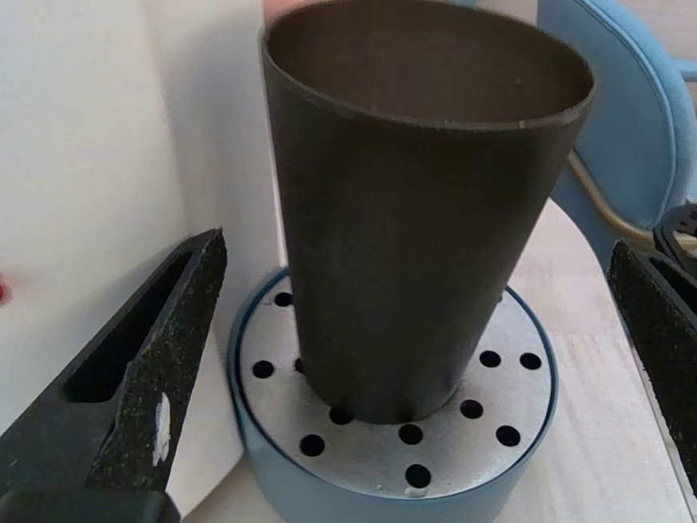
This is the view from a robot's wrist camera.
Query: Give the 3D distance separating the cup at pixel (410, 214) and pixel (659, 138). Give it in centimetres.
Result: 59.0cm.
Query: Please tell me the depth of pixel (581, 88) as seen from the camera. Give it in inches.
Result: 4.7in.
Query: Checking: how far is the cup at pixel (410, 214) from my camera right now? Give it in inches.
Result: 4.3in.
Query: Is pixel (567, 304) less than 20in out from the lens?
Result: Yep.
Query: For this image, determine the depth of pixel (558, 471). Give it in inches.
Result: 8.4in.
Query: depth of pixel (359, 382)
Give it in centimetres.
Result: 15.9cm.
